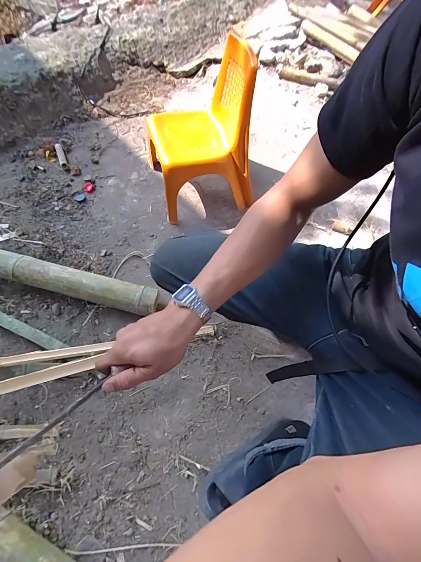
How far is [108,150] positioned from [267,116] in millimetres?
682

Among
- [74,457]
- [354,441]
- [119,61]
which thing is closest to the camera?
[354,441]

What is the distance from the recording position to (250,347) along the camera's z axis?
796mm

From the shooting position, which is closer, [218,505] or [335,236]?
[218,505]

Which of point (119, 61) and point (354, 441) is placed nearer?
point (354, 441)

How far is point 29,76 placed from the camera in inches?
45.57

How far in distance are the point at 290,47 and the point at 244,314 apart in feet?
5.024

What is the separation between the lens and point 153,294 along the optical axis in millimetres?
773

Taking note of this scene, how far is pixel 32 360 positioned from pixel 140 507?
43.5 centimetres

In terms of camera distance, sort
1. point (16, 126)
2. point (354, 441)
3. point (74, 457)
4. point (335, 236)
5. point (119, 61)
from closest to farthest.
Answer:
point (354, 441) < point (74, 457) < point (335, 236) < point (16, 126) < point (119, 61)

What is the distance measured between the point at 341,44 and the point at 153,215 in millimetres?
1321

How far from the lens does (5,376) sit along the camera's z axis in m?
0.730

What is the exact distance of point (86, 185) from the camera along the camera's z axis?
40.70 inches

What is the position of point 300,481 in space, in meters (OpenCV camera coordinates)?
(0.066, 0.148, 0.212)

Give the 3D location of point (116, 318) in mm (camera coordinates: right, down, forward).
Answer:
(-268, 106, 816)

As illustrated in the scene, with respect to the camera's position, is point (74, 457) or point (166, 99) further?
point (166, 99)

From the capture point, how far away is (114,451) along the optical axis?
68.7 centimetres

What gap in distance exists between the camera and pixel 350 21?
4.870 ft

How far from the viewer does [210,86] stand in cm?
134.6

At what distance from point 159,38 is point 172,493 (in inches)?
69.44

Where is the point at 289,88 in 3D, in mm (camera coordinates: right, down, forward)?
(363, -885, 1321)

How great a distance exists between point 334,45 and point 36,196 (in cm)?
154.8

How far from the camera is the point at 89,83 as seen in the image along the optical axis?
125.0 centimetres
